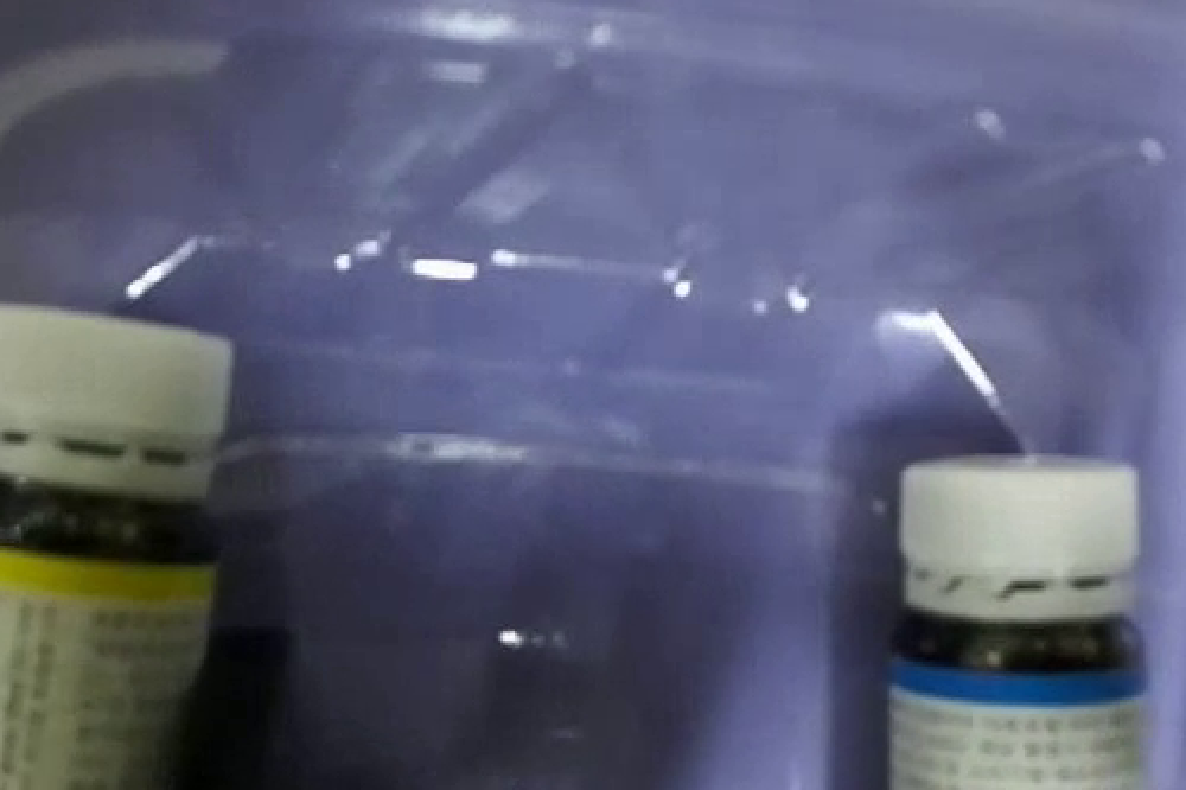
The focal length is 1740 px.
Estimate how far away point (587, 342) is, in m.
0.178
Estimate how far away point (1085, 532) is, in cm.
16.7
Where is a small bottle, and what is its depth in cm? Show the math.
Location: (1021, 523)
Opposite edges: (893, 769), (1142, 769)
Apparent size = 1142 - 893 = 249 px
Actual size: about 2.3 cm
Depth = focal length * actual size / apparent size = 1740 * 2.3 / 249 = 16.1 cm
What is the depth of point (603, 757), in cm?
18.1
